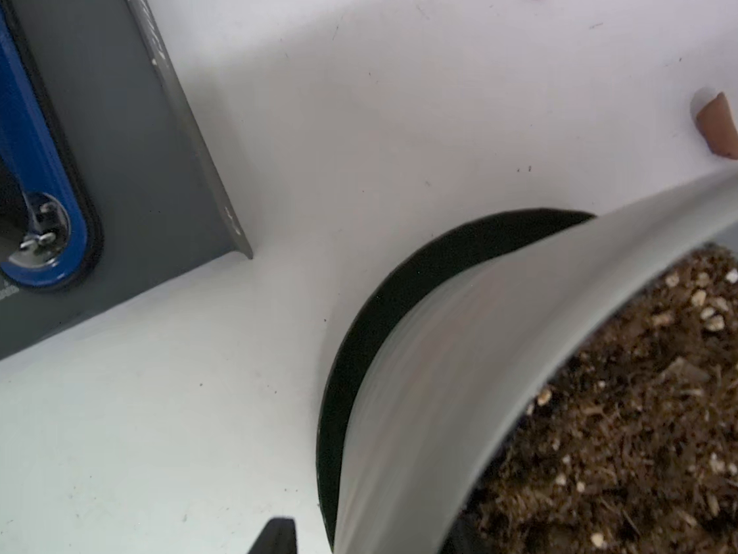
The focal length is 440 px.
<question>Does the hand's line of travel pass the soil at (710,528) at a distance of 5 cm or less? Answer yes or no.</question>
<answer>No.</answer>
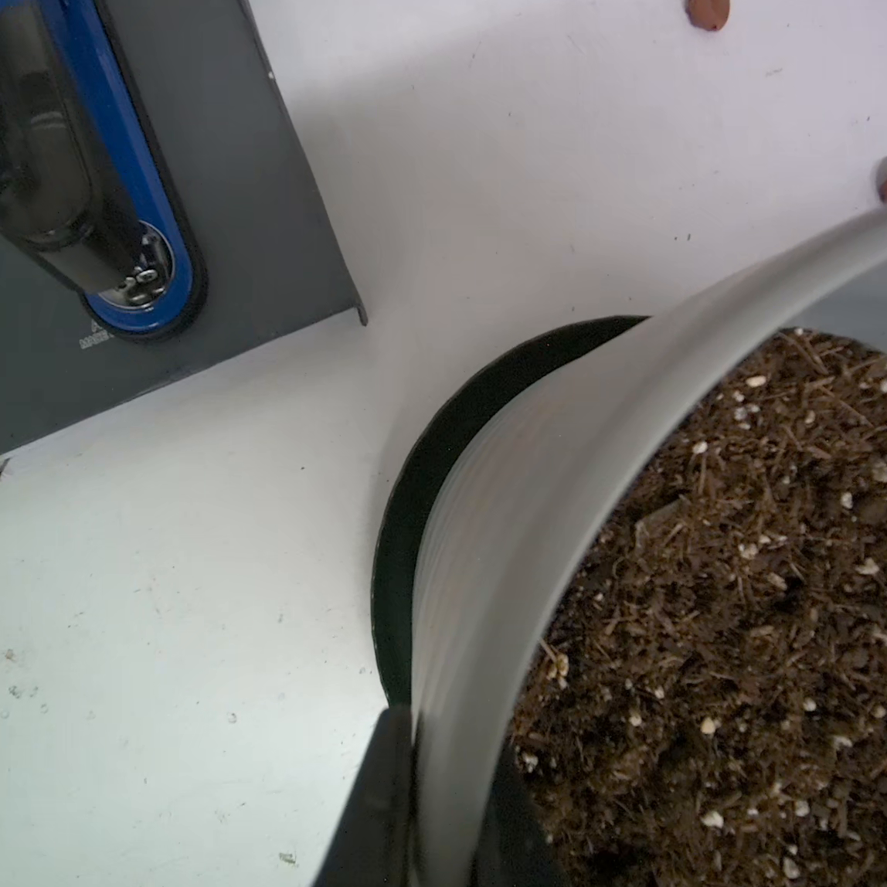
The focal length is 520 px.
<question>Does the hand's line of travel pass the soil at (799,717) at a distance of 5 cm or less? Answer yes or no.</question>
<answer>No.</answer>
